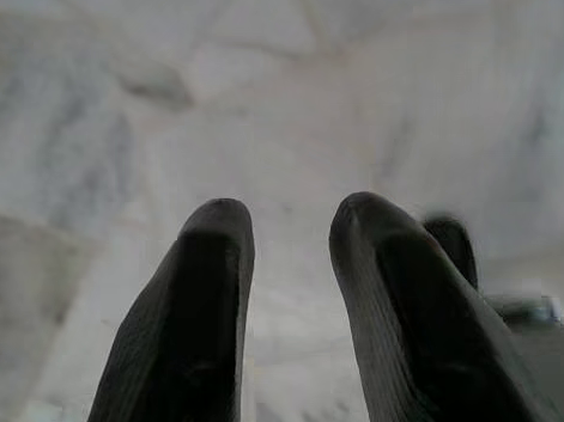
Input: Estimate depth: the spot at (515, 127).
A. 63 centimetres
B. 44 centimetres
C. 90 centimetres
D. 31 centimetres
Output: A
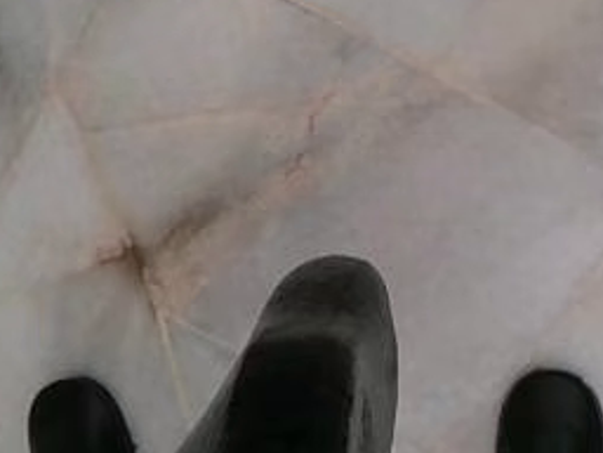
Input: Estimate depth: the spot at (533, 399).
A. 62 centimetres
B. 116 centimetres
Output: A
